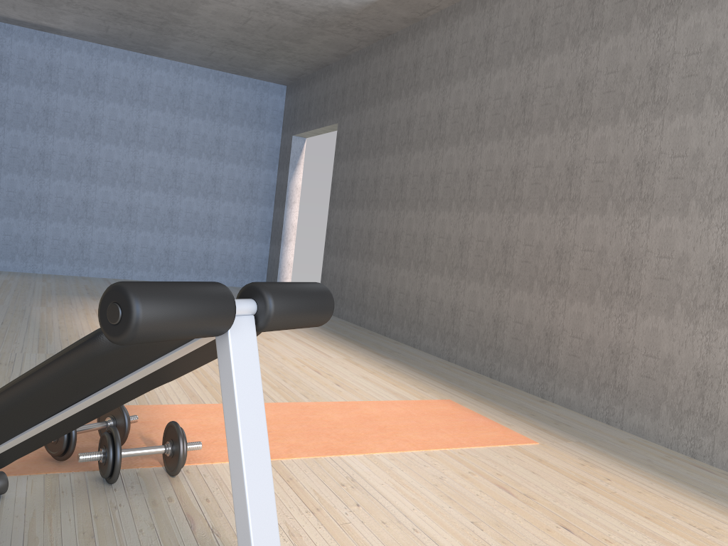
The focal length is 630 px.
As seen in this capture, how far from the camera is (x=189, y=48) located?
7.20m

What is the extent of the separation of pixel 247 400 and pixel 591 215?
120 inches

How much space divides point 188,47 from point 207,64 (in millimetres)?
678

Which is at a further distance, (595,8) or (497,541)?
(595,8)

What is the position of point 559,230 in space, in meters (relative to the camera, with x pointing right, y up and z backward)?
(1.18, 0.25, -3.78)

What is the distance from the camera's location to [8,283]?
20.5 ft

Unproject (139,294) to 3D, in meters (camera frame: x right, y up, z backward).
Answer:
(-0.28, -0.03, -0.79)

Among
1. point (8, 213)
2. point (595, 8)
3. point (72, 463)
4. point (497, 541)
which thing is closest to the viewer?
point (497, 541)

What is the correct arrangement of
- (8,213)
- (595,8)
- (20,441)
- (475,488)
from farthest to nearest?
(8,213) > (595,8) > (475,488) > (20,441)

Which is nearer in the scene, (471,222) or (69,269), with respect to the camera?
(471,222)

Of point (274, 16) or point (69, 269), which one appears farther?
point (69, 269)

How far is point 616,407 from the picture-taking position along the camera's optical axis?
3.32 metres

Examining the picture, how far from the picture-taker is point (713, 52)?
2982 mm

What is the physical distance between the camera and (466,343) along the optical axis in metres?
4.52

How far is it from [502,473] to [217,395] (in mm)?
1409

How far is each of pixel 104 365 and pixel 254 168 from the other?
7.70 metres

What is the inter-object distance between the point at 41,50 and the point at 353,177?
3.98 m

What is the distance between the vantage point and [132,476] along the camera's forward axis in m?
2.01

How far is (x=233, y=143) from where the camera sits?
8.27m

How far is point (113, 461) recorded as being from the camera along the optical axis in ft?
6.21

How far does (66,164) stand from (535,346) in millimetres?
6022

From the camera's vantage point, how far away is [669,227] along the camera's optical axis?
3.12m

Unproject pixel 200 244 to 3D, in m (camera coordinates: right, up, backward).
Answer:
(-2.13, 0.37, -8.20)
